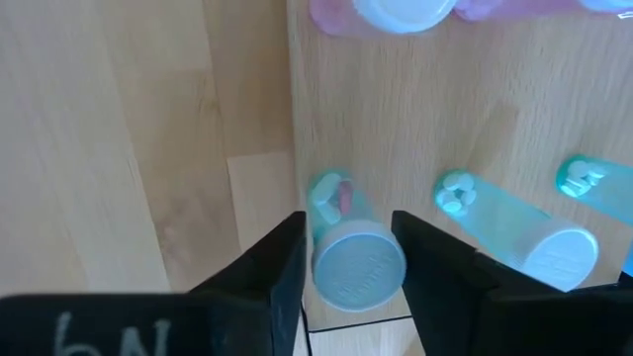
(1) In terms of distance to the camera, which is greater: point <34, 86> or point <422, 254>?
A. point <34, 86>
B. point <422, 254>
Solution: A
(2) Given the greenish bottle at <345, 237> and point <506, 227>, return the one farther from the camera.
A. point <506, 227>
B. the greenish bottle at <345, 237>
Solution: A
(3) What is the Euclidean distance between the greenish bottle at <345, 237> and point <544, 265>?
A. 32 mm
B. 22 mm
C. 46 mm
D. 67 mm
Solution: D
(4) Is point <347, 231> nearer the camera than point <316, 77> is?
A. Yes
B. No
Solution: A
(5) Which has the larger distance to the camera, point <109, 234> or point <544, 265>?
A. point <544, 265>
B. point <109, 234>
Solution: B
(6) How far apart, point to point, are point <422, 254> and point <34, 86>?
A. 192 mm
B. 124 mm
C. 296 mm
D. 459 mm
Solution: A
